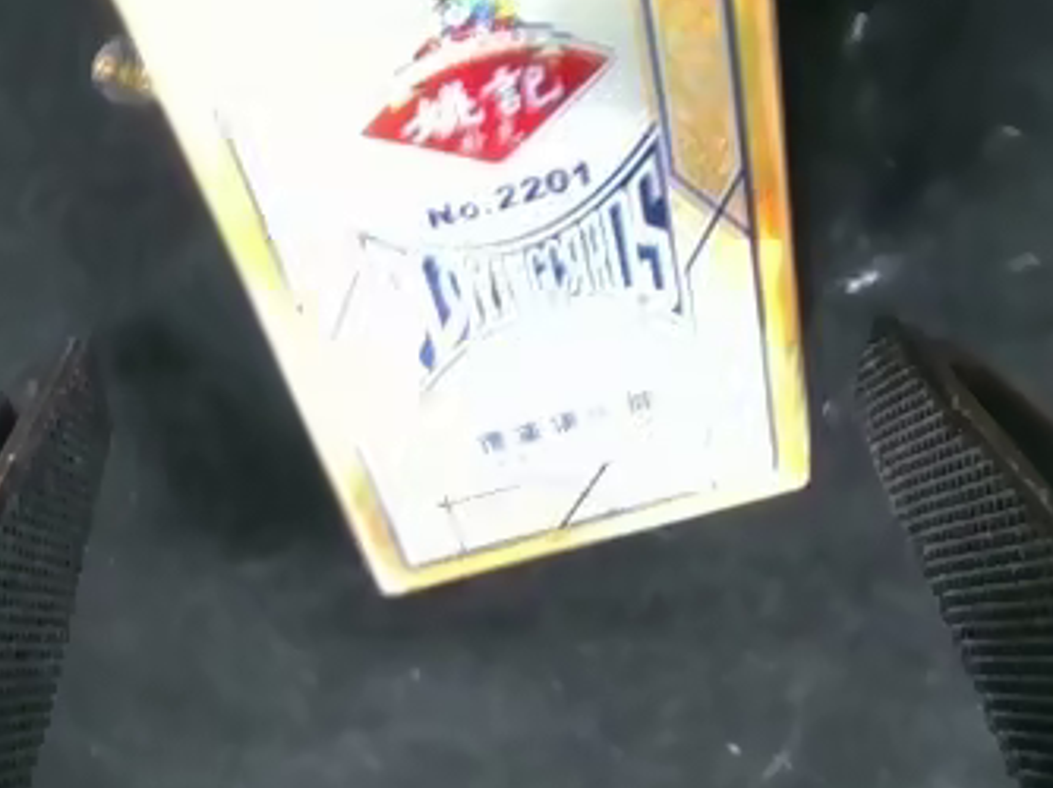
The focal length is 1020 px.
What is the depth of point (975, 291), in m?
0.14
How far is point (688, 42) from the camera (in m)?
0.10
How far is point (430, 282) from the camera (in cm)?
11.5
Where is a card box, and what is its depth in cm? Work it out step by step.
Position in the image: (468, 184)
Opposite edges: (218, 221), (784, 177)
Size in pixels = √((784 - 218)² + (221 - 177)²) = 568 px
Physical size ≈ 6.2 cm
Distance = focal length × physical size / size in pixels = 1020 × 6.2 / 568 = 11.1 cm
